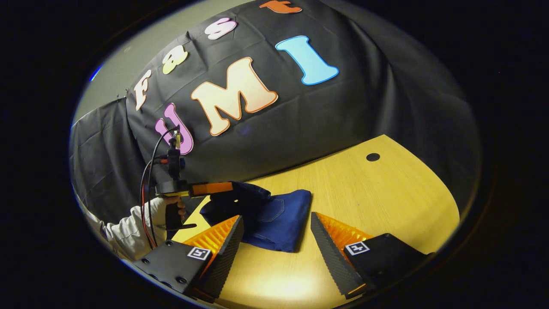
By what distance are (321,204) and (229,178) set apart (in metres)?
0.56

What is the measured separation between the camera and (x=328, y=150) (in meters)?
0.59

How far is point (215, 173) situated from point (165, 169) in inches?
18.59

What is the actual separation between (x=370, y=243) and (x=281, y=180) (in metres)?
0.56

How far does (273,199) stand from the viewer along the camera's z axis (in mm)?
470

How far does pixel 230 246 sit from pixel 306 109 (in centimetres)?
55.4

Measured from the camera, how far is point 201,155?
2.249 ft

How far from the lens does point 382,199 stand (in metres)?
0.26

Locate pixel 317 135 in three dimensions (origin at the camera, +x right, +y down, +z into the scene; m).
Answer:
(0.181, -0.109, 0.559)

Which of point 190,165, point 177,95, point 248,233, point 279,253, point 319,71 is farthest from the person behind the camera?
point 190,165

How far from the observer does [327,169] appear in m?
0.51

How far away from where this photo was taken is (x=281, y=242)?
28.1 centimetres

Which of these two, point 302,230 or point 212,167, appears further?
point 212,167

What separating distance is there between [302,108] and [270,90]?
0.16 metres

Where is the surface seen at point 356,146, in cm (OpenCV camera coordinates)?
(37.1, -5.8, 54.4)

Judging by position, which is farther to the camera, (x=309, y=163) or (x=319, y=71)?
(x=309, y=163)

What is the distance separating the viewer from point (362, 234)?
7.9cm

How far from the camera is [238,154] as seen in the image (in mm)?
658

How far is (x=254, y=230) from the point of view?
1.184ft

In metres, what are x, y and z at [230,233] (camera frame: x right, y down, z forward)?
(-0.040, 0.077, 0.101)

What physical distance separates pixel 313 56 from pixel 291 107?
28.7 cm

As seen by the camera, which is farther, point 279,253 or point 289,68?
point 289,68

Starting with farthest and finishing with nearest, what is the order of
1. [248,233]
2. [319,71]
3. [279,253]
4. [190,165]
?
[190,165] > [319,71] > [248,233] > [279,253]
